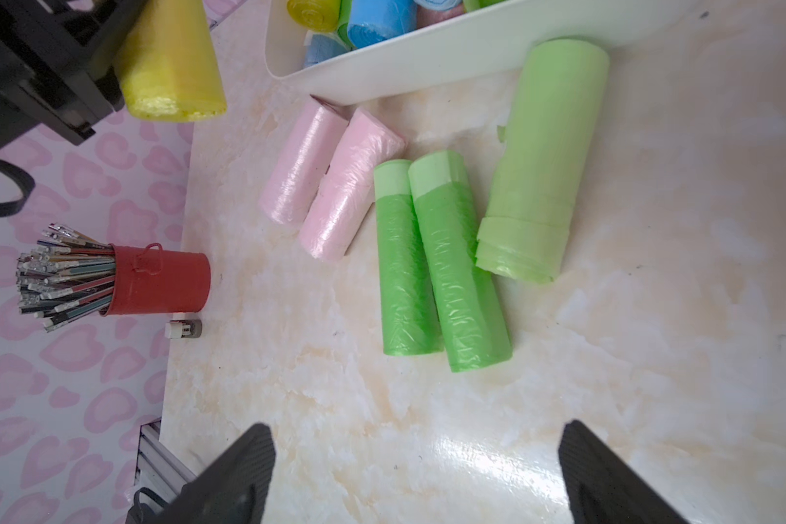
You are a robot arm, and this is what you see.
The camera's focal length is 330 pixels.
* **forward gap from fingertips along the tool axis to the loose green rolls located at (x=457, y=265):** 13.7 cm
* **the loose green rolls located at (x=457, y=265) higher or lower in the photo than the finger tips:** higher
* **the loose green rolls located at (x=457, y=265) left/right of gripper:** right
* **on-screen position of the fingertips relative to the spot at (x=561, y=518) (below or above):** above
